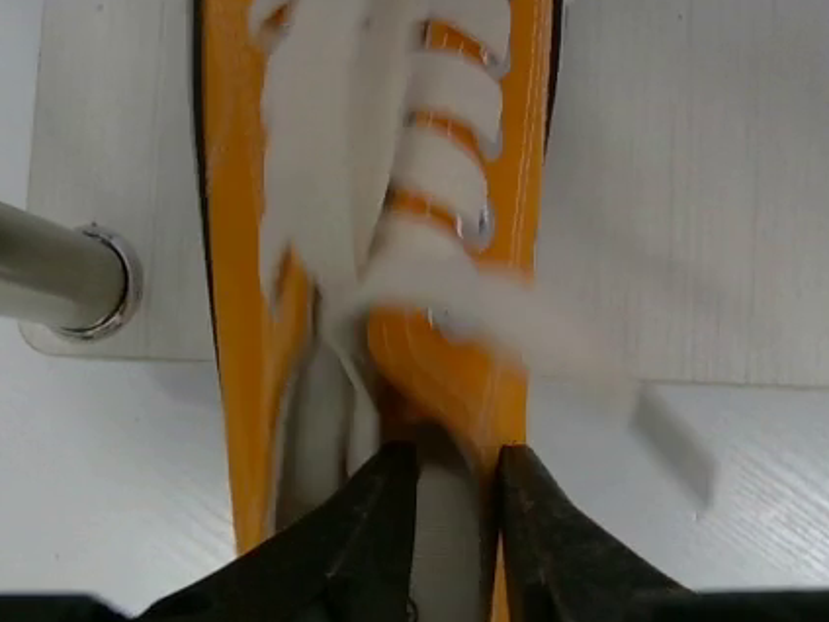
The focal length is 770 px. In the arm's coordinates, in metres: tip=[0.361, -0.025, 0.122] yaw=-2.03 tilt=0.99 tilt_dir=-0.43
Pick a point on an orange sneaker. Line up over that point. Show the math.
Orange sneaker: pixel (382, 20)
Going straight down, the gripper lands at: (454, 448)
Offset right in the image: about -0.009 m
Offset up in the image: about 0.072 m
Image right, in the arm's axes = (cos(yaw), sin(yaw)) = (cos(-2.03), sin(-2.03)) = (-0.443, -0.896)
Image up, in the arm's axes = (-sin(yaw), cos(yaw)) = (0.896, -0.443)
Move = offset right * image right + offset up * image up = -0.009 * (-0.443, -0.896) + 0.072 * (0.896, -0.443) = (0.068, -0.024) m
Goal = tip + move = (0.361, -0.025) + (0.068, -0.024) = (0.429, -0.049) m
Distance to move = sqrt(0.068^2 + (-0.024)^2) = 0.072 m
Lined up already (within 0.02 m)? 0.072 >= 0.02, so no
